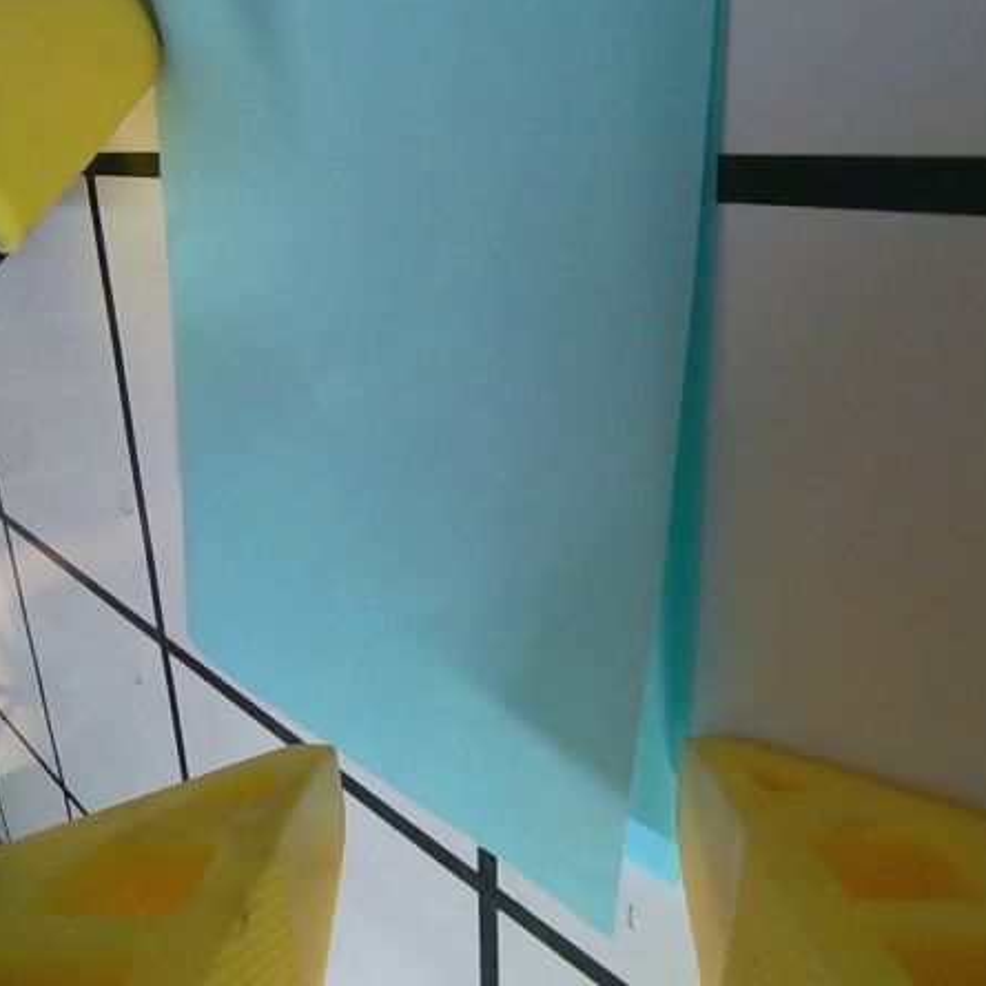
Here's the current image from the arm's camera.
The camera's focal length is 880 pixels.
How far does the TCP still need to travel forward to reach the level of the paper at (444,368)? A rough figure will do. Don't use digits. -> three centimetres
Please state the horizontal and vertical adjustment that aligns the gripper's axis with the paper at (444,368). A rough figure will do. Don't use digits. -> left: one centimetre; up: four centimetres
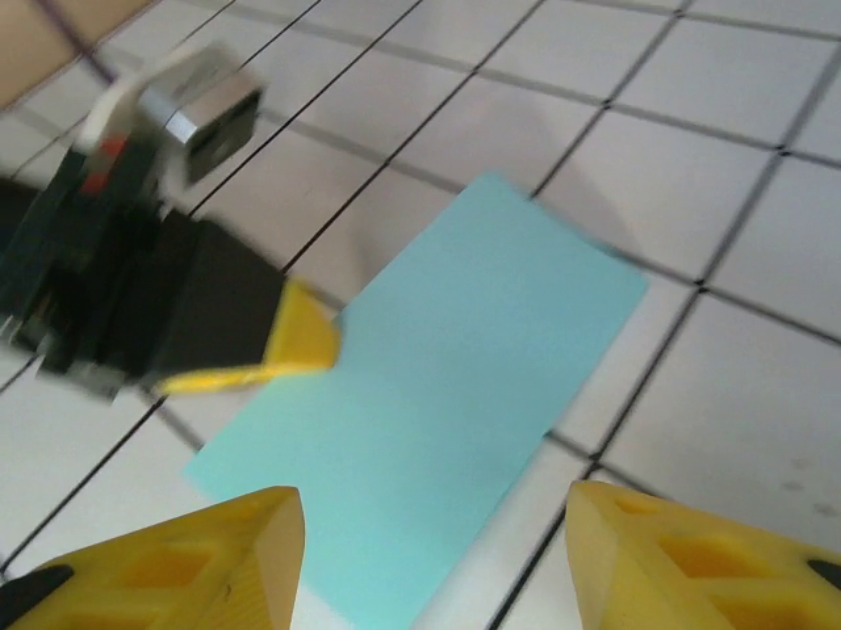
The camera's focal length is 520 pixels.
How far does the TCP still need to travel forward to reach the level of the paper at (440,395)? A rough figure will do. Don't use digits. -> twelve centimetres
